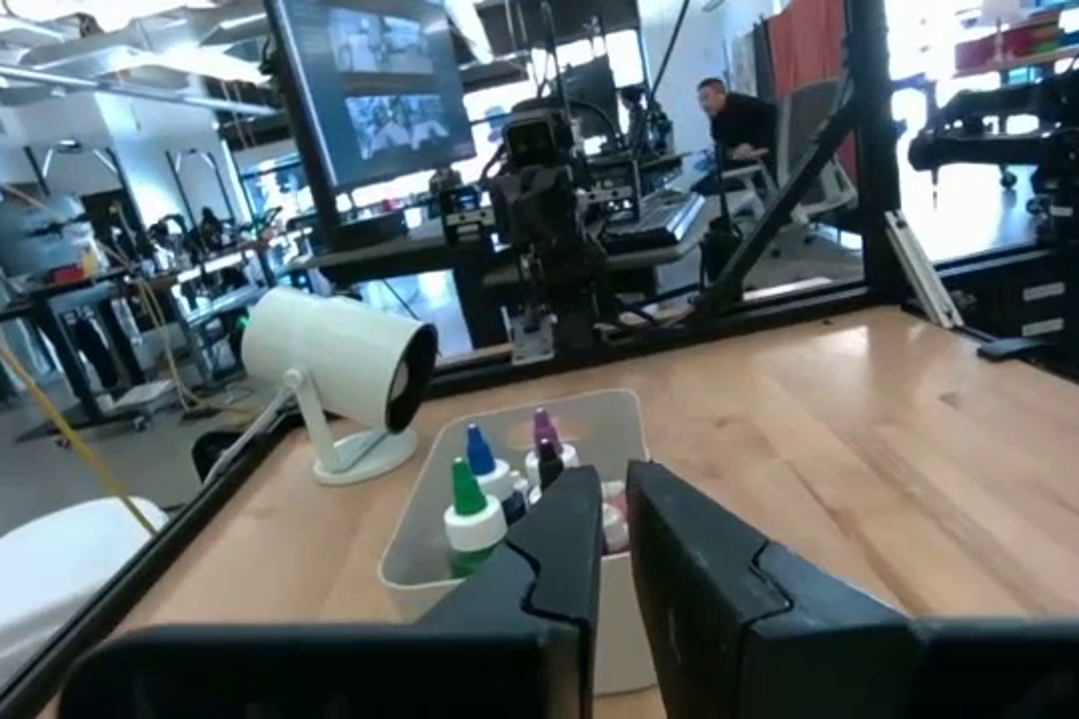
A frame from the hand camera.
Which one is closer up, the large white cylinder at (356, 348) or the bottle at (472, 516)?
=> The bottle
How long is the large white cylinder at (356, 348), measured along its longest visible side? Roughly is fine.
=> 7 inches
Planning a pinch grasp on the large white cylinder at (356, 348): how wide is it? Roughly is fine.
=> 4 inches
